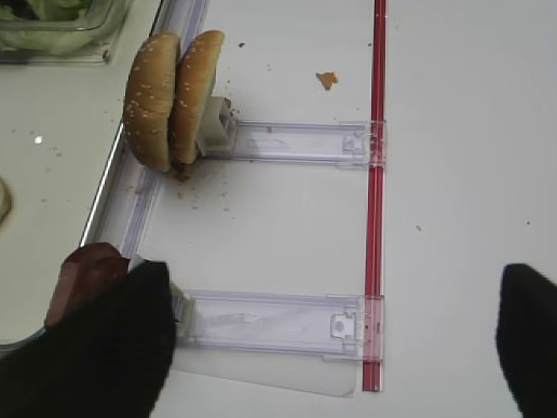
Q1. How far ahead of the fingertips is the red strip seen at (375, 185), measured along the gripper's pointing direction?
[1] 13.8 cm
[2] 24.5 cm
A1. [2] 24.5 cm

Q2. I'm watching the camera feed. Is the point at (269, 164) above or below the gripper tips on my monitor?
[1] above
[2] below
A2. [1] above

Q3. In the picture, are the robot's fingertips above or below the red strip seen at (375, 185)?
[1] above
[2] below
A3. [2] below

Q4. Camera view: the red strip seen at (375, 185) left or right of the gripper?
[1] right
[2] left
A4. [1] right

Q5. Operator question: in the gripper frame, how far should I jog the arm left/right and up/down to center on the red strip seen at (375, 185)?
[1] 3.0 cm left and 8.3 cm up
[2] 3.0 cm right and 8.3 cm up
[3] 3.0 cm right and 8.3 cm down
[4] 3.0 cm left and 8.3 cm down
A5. [3] 3.0 cm right and 8.3 cm down

